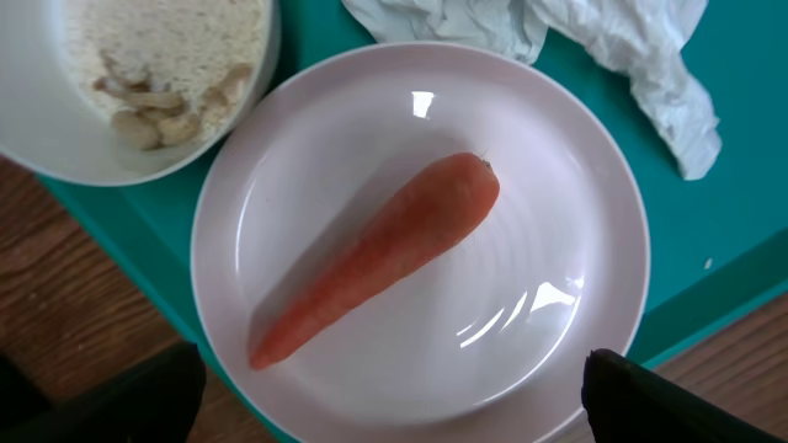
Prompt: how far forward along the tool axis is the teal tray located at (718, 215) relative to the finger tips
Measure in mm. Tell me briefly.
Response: 88 mm or so.

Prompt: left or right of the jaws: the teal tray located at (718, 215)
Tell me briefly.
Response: Looks like right.

